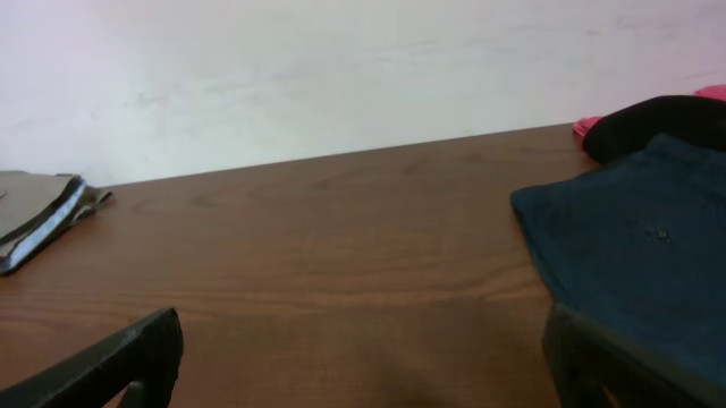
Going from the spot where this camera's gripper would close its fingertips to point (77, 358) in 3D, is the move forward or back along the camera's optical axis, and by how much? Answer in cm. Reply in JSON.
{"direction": "back", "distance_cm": 2.6}

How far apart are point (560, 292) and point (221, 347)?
0.930 ft

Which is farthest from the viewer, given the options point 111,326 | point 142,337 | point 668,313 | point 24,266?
point 24,266

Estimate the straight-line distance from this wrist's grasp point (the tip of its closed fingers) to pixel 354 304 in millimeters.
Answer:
237

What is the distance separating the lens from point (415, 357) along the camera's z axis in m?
0.27

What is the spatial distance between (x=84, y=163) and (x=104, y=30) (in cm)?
25.6

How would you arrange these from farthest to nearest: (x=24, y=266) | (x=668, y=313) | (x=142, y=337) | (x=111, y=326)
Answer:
(x=24, y=266) > (x=111, y=326) > (x=668, y=313) > (x=142, y=337)

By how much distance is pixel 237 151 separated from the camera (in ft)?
2.05

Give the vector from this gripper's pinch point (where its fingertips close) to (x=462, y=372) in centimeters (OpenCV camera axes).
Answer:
(7.1, 8.3, 15.8)

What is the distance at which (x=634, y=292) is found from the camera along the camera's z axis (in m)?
0.28

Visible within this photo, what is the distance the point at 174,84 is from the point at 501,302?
1.822 ft

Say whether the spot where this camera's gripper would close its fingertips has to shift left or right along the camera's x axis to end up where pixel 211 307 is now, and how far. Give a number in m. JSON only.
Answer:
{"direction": "left", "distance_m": 0.143}

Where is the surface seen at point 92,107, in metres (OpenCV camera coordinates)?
(-0.441, -0.158, 0.602)

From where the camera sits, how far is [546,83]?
1.732ft

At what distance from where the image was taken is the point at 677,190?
358mm

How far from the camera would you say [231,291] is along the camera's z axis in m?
0.37

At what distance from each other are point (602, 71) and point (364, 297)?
472 mm

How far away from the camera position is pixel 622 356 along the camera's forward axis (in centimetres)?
6.9

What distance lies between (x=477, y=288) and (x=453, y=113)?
0.33 meters

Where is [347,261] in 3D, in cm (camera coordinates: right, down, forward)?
(-1.2, 6.0, 37.8)

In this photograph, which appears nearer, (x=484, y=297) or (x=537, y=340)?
(x=537, y=340)

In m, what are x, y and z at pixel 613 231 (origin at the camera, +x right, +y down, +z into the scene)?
(0.232, 0.027, 0.333)

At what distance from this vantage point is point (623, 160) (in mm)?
419

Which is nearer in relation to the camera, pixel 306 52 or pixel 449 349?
pixel 449 349

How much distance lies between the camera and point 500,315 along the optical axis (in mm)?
287

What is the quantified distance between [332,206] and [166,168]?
0.36m

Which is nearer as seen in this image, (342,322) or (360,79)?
(342,322)
